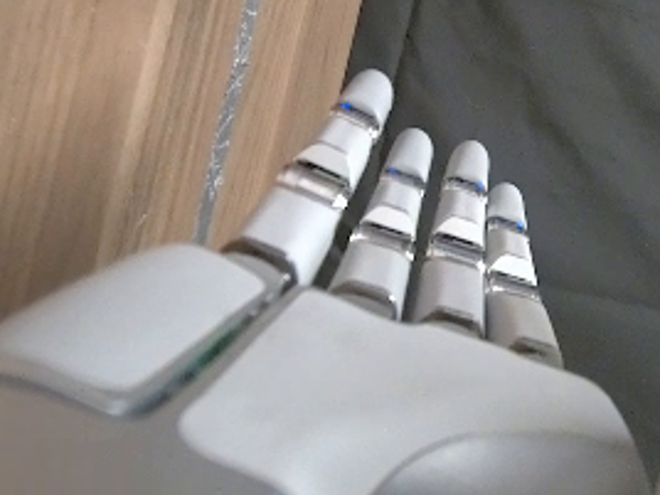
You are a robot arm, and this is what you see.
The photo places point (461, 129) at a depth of 560 millimetres.
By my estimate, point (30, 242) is 208 millimetres from the camera.
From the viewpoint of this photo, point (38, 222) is 208 millimetres away.
